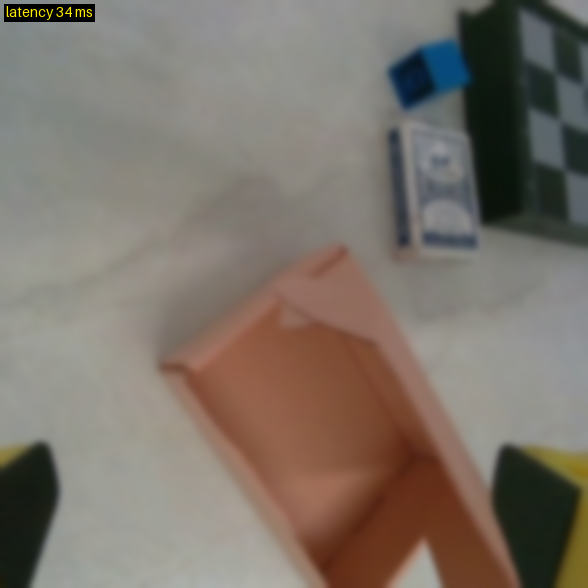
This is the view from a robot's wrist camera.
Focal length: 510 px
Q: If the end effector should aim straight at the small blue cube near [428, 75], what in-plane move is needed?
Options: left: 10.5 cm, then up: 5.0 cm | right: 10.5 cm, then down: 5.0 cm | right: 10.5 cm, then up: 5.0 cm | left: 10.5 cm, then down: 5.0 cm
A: right: 10.5 cm, then up: 5.0 cm
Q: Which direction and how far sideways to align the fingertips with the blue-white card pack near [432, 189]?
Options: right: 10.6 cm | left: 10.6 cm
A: right: 10.6 cm
